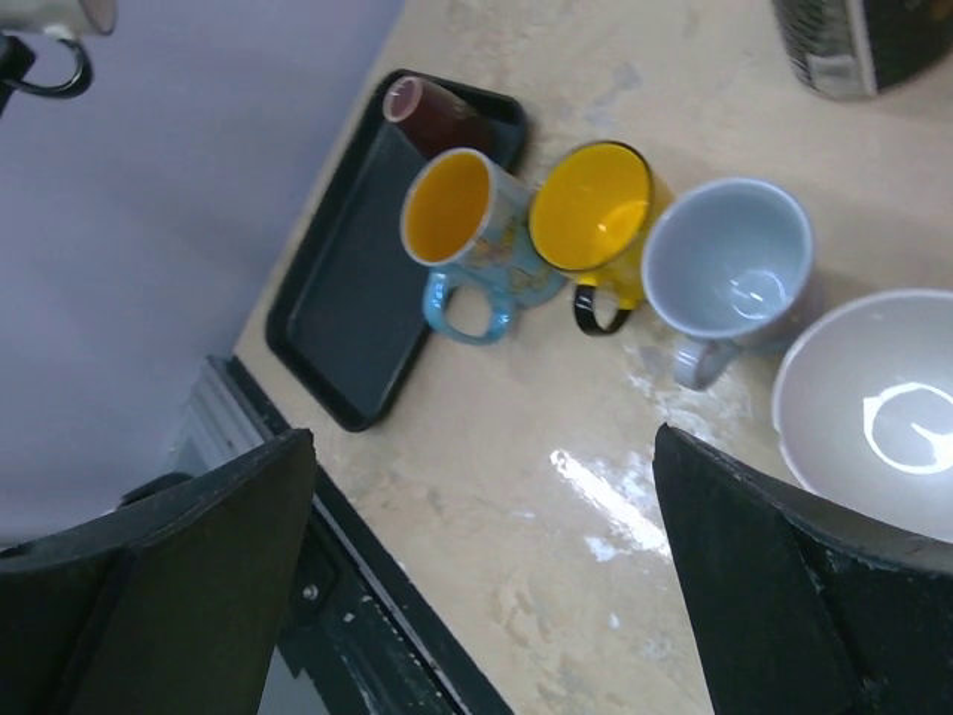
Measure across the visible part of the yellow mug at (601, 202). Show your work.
True size ~ 10.4 cm
Opposite edges: (573, 302), (618, 143)
Size in the image = sqrt((618 - 573)**2 + (302 - 143)**2) = 165 px
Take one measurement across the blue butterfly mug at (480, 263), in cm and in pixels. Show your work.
True size ~ 14.0 cm
Opposite edges: (436, 157), (508, 328)
Size in the image = sqrt((508 - 436)**2 + (328 - 157)**2) = 186 px
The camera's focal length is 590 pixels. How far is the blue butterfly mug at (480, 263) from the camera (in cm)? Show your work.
Depth = focal length * true size / size in the image = 590 * 14.0 / 186 = 44.4 cm
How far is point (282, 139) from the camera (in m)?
0.698
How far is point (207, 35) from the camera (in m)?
0.598
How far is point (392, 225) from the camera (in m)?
0.614
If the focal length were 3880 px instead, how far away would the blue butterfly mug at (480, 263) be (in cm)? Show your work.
Depth = focal length * true size / size in the image = 3880 * 14.0 / 186 = 292.0 cm
